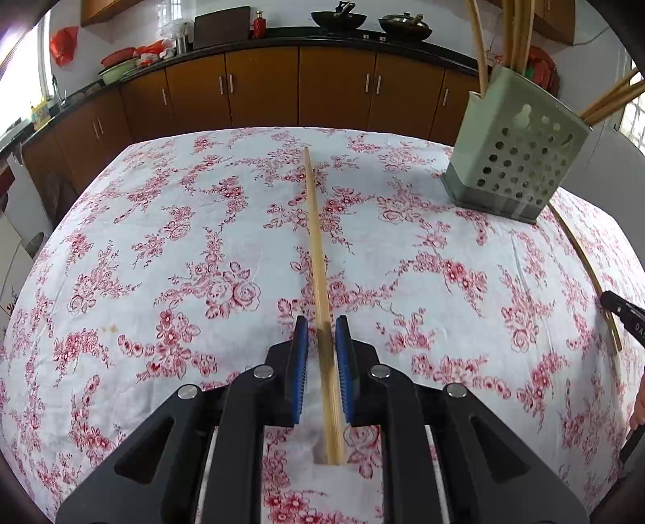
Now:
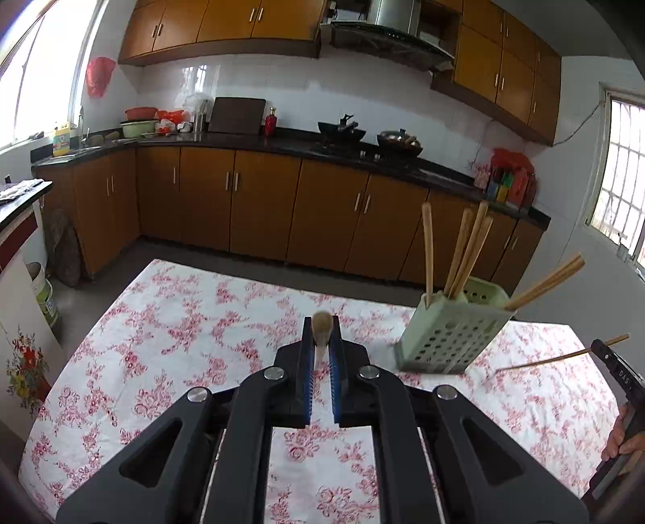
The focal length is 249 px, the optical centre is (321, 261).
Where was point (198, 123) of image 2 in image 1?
[181, 45]
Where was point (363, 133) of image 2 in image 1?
[363, 18]
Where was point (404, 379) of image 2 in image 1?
[467, 216]
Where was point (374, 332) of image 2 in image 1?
[410, 160]
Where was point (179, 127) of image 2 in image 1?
[162, 55]
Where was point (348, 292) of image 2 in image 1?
hidden
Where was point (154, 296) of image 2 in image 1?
[120, 172]
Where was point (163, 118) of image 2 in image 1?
[143, 53]
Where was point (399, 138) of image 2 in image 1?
[404, 20]
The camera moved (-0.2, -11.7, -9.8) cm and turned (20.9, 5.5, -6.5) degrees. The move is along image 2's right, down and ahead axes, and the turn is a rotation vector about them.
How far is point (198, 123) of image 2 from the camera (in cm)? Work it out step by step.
Same point in image 1: (181, 45)
Lens distortion: too large to triangulate
Depth by eye ≈ 151.8 cm
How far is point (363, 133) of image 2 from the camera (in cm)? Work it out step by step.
Same point in image 1: (363, 18)
Lens distortion: too large to triangulate
Depth by eye ≈ 137.7 cm
